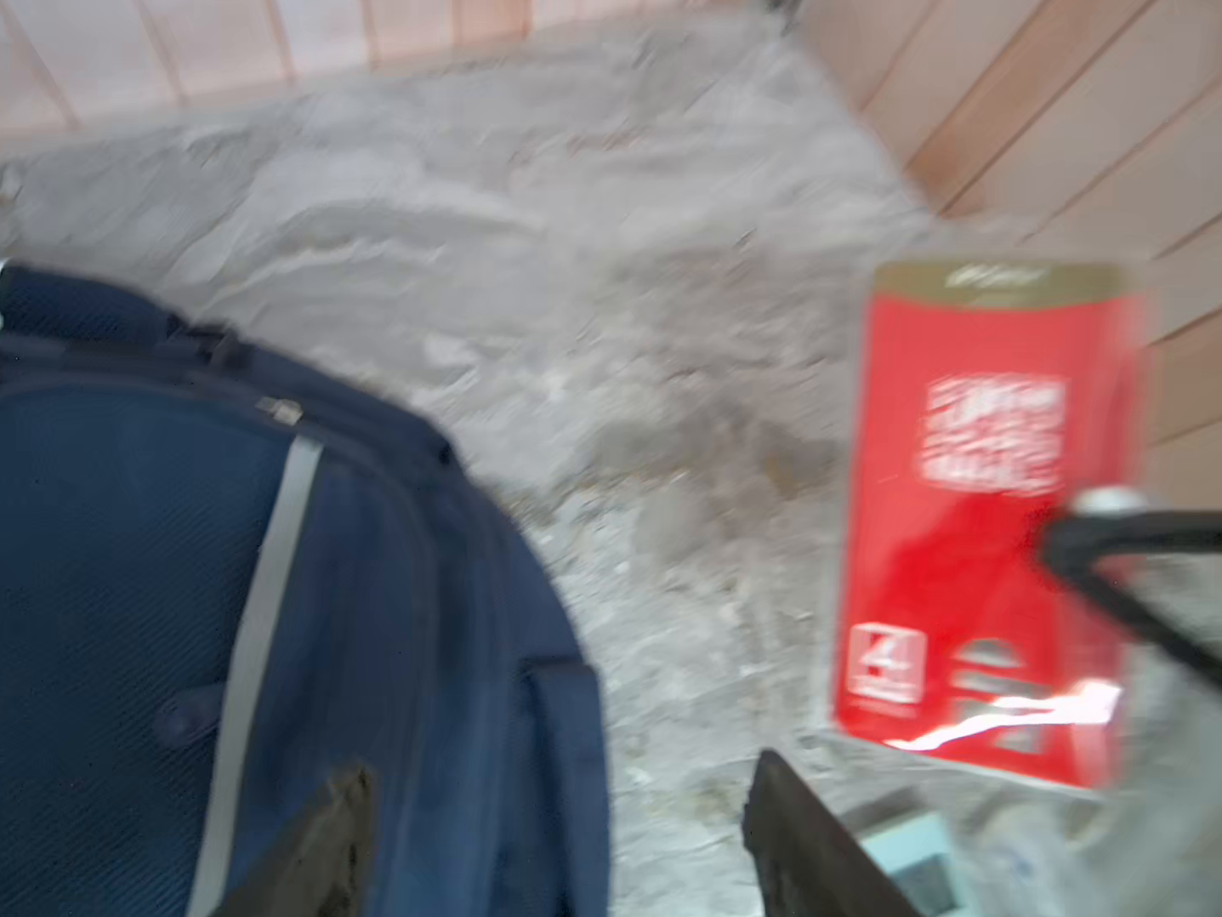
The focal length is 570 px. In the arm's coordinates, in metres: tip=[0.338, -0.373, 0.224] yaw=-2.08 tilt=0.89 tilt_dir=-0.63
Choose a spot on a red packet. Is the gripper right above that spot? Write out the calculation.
Red packet: at (986, 509)
Where the gripper would land: (502, 758)
Gap right in the image ≈ 0.155 m
Gap up in the image ≈ 0.072 m
Image right, in the arm's axes = (cos(yaw), sin(yaw)) = (cos(-2.08), sin(-2.08)) = (-0.487, -0.873)
Image up, in the arm's axes = (-sin(yaw), cos(yaw)) = (0.873, -0.487)
Move = gap right × image right + gap up × image up = 0.155 × (-0.487, -0.873) + 0.072 × (0.873, -0.487) = (-0.013, -0.170) m
Target = tip + move = (0.338, -0.373) + (-0.013, -0.170) = (0.325, -0.543) m
Length of the move = √((-0.013)² + (-0.170)²) = 0.170 m
Lined up (within 0.02 m)? 0.170 ≥ 0.02, so no
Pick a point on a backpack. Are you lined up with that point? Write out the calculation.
Backpack: at (67, 595)
Where the gripper would land: (502, 758)
Gap right in the image ≈ -0.144 m
Gap up in the image ≈ 0.047 m
Image right, in the arm's axes = (cos(yaw), sin(yaw)) = (cos(-2.08), sin(-2.08)) = (-0.487, -0.873)
Image up, in the arm's axes = (-sin(yaw), cos(yaw)) = (0.873, -0.487)
Move = gap right × image right + gap up × image up = -0.144 × (-0.487, -0.873) + 0.047 × (0.873, -0.487) = (0.111, 0.103) m
Target = tip + move = (0.338, -0.373) + (0.111, 0.103) = (0.449, -0.270) m
Length of the move = √(0.111² + 0.103²) = 0.151 m
Lined up (within 0.02 m)? 0.151 ≥ 0.02, so no
